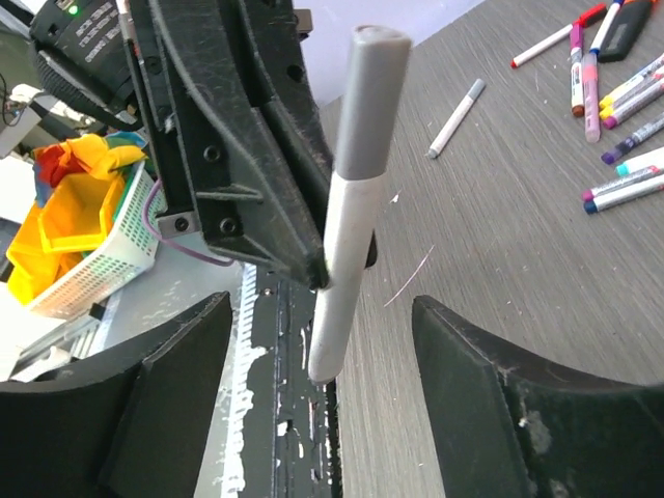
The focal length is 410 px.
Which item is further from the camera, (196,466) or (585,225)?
(585,225)

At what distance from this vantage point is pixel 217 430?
17.42 inches

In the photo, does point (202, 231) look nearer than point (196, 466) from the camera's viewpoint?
No

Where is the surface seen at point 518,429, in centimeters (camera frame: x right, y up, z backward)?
(3.1, -2.9, -6.6)

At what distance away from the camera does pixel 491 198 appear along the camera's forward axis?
40.3 centimetres

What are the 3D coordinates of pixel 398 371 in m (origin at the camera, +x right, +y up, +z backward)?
(0.064, -0.104, -0.357)

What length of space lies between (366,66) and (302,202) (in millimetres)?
49

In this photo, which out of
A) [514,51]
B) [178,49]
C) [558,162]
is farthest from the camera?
[514,51]

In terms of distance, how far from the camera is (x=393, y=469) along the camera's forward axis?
313 millimetres

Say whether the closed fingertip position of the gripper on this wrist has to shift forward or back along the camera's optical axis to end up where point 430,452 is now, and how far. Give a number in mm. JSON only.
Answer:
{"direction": "forward", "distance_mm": 155}

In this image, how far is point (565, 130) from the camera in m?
0.396

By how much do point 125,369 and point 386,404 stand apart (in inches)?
11.94

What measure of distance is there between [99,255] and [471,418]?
740mm

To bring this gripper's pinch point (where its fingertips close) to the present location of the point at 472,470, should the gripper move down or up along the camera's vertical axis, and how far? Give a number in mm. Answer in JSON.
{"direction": "down", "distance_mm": 29}

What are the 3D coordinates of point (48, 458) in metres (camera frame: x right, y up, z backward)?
(-0.039, -0.028, -0.056)

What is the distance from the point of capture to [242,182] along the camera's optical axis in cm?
15.8

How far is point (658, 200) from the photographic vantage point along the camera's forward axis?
309mm

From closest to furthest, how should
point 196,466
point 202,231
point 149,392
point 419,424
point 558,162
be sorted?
point 149,392, point 196,466, point 202,231, point 419,424, point 558,162

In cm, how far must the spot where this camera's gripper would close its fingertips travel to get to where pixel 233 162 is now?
6.5

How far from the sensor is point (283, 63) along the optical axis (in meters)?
0.152

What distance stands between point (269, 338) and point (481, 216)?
0.880 ft

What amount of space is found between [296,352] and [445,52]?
1.588 feet

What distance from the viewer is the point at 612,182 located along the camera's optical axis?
0.331 m

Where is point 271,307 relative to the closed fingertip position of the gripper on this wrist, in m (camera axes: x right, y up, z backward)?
(-0.066, -0.049, -0.354)

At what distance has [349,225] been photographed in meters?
0.107

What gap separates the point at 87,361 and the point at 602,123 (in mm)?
444

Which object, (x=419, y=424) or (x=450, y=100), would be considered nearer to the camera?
(x=419, y=424)
